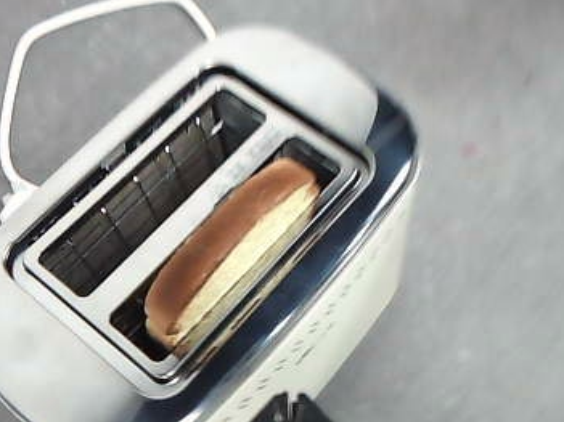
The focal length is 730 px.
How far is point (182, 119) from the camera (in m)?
0.405
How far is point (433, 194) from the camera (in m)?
0.583
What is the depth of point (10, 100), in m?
0.655
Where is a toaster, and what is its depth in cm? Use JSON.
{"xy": [47, 318], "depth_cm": 35.3}
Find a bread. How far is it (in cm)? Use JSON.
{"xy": [269, 209], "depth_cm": 36.0}
